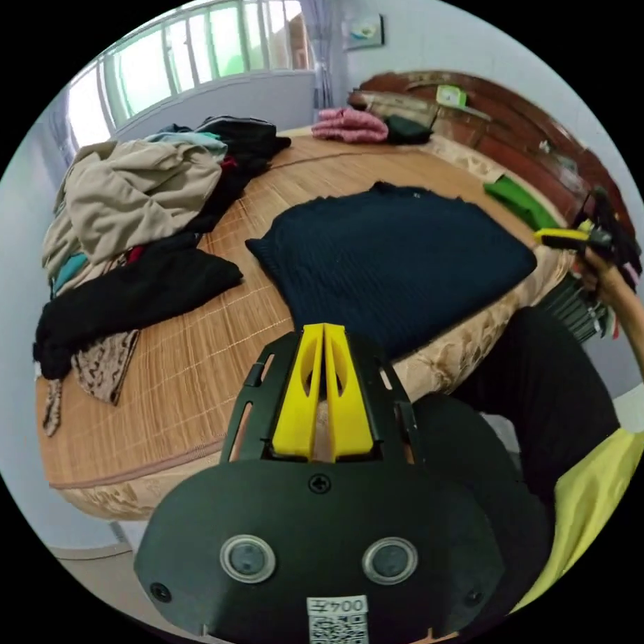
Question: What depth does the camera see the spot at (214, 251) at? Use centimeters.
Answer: 32.2 cm

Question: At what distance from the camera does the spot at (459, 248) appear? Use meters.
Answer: 0.281 m

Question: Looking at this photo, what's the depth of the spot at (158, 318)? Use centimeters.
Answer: 24.3 cm

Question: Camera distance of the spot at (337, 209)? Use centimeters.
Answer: 34.0 cm

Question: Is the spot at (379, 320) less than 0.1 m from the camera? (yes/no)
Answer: no

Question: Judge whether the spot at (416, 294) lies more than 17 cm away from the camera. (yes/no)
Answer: yes

